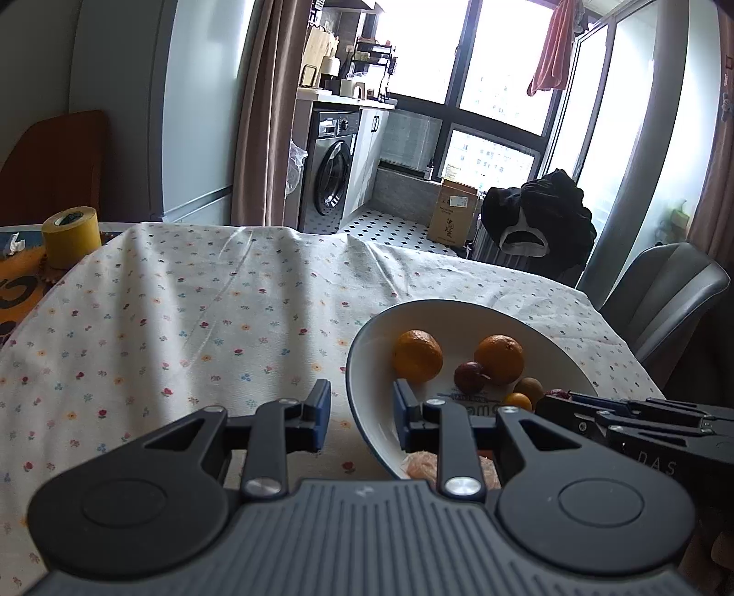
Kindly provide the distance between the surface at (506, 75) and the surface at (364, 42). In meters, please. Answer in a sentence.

The direct distance between the surface at (506, 75) and the surface at (364, 42) works out to 1.16 m.

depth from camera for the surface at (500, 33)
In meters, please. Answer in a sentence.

The surface at (500, 33) sits 1.86 m from the camera.

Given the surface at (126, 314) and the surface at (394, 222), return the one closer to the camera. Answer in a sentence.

Between the surface at (126, 314) and the surface at (394, 222), the one closer to the camera is the surface at (126, 314).

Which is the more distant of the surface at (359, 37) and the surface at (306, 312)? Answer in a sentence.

Between the surface at (359, 37) and the surface at (306, 312), the greater distance from the camera belongs to the surface at (359, 37).

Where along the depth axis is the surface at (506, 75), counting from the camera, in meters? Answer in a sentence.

From the lens, the surface at (506, 75) is about 2.05 m away.

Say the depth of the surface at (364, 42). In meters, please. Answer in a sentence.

The range from the camera to the surface at (364, 42) is 2.16 m.

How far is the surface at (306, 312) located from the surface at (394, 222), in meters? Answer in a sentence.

Measured point to point, the surface at (306, 312) and the surface at (394, 222) are 2.48 m apart.

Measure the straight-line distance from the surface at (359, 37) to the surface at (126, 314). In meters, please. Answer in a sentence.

Going straight from the surface at (359, 37) to the surface at (126, 314) covers 2.92 m.

